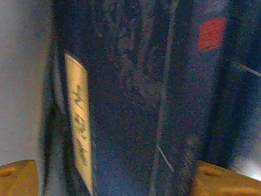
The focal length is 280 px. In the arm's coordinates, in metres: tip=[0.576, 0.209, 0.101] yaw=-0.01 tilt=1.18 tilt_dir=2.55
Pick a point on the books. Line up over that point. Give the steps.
Books: pixel (136, 66)
Going straight down, the gripper lands at: (127, 176)
Error right in the image ≈ 0.018 m
Error up in the image ≈ 0.036 m
Image right, in the arm's axes = (cos(yaw), sin(yaw)) = (cos(-0.01), sin(-0.01)) = (1.000, -0.010)
Image up, in the arm's axes = (-sin(yaw), cos(yaw)) = (0.010, 1.000)
Move = error right · image right + error up · image up = 0.018 · (1.000, -0.010) + 0.036 · (0.010, 1.000) = (0.018, 0.036) m
Target = tip + move = (0.576, 0.209) + (0.018, 0.036) = (0.594, 0.245) m
Length of the move = √(0.018² + 0.036²) = 0.040 m
Lined up before moving (within 0.02 m)? 0.040 ≥ 0.02, so no
